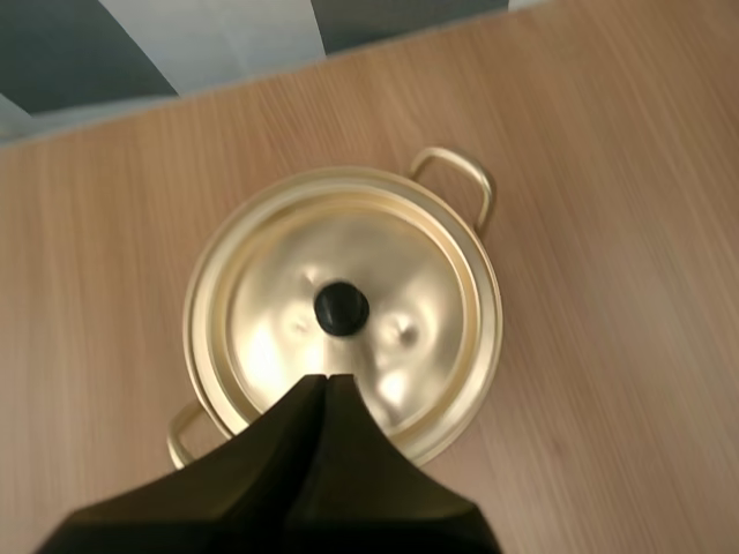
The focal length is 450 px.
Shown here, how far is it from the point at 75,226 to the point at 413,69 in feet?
0.97

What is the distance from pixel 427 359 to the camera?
23.6 cm

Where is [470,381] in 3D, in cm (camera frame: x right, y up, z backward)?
(4.7, -5.3, -22.8)

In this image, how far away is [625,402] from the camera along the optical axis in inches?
11.25

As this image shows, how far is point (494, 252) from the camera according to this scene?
31.8cm

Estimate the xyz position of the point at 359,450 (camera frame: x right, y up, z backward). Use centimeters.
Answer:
(-0.3, -2.9, -7.6)

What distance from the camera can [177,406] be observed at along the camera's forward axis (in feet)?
1.01

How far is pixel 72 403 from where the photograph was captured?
1.035ft

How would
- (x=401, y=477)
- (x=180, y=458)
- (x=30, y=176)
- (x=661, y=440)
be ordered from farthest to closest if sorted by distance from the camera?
(x=30, y=176) > (x=661, y=440) > (x=180, y=458) > (x=401, y=477)

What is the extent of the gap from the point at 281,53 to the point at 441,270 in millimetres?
256

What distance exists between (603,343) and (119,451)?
0.34m

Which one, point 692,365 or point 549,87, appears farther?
point 549,87

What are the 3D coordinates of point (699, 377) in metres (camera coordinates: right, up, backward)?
(0.207, -0.066, -0.286)

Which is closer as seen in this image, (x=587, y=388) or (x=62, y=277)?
(x=587, y=388)

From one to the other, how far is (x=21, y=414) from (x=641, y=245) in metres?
0.45

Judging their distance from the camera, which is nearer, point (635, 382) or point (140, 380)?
point (635, 382)

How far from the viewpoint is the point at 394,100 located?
355mm

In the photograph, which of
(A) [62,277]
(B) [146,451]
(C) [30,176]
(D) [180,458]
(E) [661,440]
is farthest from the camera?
(C) [30,176]

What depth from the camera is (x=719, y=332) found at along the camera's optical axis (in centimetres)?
29.2

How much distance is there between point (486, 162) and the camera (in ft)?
1.10

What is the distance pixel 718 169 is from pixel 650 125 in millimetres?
56

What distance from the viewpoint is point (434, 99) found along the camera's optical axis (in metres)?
0.35

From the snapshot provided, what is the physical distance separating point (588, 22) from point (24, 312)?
0.50m
